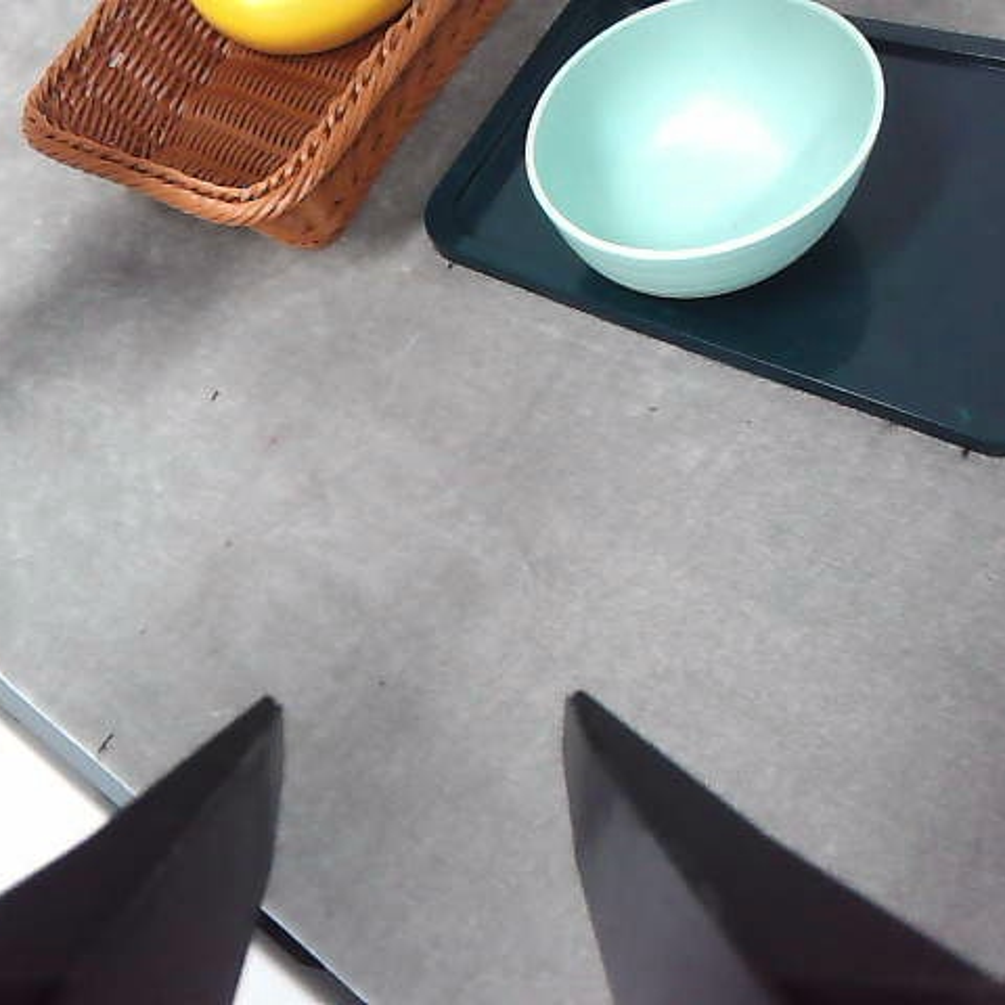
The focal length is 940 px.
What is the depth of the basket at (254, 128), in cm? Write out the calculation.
True span ≈ 19.4 cm
Edge pixels: (21, 124), (413, 124)
Span in the image = 413 - 21 = 392 px
Distance from the camera = focal length * true span / span in the image = 940 * 19.4 / 392 = 46.5 cm
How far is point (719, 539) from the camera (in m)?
0.327
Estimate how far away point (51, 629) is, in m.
0.408
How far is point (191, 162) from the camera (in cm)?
49.4
